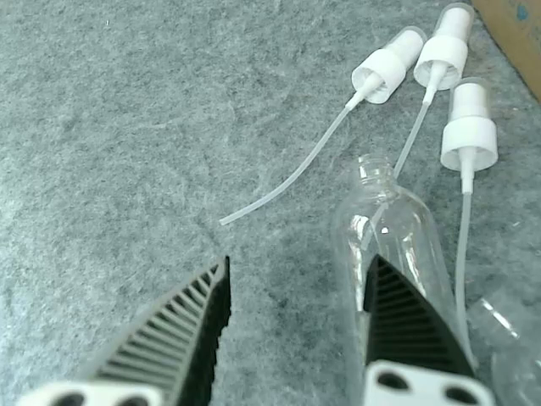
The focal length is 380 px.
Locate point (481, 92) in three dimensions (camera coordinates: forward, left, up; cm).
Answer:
(18.3, -10.0, 5.2)

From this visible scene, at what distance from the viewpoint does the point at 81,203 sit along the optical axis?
0.21 meters

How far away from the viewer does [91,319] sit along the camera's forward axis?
0.19 meters

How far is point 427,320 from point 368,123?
0.13 meters

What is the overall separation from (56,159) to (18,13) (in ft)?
0.51

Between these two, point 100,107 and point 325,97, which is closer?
point 325,97

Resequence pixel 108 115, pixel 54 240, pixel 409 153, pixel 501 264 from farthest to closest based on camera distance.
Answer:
1. pixel 108 115
2. pixel 54 240
3. pixel 409 153
4. pixel 501 264

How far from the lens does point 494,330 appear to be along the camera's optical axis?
5.98 inches

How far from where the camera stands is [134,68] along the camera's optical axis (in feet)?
0.81

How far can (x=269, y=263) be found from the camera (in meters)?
0.18

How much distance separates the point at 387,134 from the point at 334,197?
0.04m

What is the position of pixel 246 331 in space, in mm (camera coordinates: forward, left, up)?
(172, 11, -58)

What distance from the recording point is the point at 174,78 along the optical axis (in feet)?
0.78

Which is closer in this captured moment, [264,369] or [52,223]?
[264,369]

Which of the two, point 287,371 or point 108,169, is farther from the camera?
point 108,169

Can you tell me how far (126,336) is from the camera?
0.09 m

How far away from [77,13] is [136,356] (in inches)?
11.26

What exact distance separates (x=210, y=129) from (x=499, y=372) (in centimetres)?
17.7

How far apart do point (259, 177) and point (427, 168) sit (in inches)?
3.24

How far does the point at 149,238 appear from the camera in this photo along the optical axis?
0.651 feet

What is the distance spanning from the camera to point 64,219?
0.699 feet

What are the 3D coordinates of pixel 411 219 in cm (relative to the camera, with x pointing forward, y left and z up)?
(16.3, -6.0, -0.7)

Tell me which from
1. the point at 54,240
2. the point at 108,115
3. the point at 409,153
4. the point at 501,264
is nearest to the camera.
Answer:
the point at 501,264
